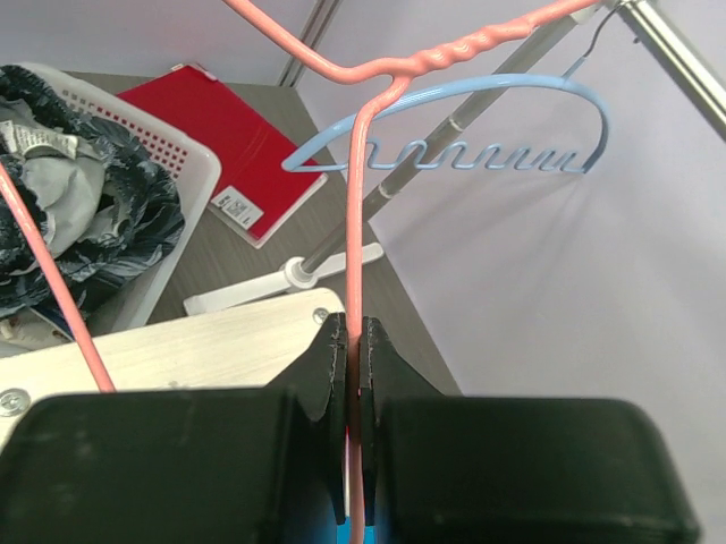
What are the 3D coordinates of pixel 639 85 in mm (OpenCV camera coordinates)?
(318, -216, 509)

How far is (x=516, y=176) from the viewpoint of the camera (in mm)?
640

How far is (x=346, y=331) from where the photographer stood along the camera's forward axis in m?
0.124

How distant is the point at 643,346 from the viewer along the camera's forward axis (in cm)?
56.0

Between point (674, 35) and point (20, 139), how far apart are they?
21.48 inches

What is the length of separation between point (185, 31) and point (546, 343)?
0.787 m

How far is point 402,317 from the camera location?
2.640 feet

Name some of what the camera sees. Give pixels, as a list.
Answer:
- hanger (357,205)

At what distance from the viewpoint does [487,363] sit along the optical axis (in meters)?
0.745

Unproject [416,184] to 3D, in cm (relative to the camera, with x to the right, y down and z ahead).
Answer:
(9.1, -15.3, 78.0)

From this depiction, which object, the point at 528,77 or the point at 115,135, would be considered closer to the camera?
the point at 528,77

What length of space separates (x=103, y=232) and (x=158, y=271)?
0.227ft

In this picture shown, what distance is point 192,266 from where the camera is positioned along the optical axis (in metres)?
0.636

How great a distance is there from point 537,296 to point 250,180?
502 millimetres

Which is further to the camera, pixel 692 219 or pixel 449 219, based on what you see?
pixel 449 219

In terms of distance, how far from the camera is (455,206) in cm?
72.9

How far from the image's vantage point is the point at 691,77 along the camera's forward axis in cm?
30.3

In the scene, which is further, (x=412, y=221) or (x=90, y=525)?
(x=412, y=221)
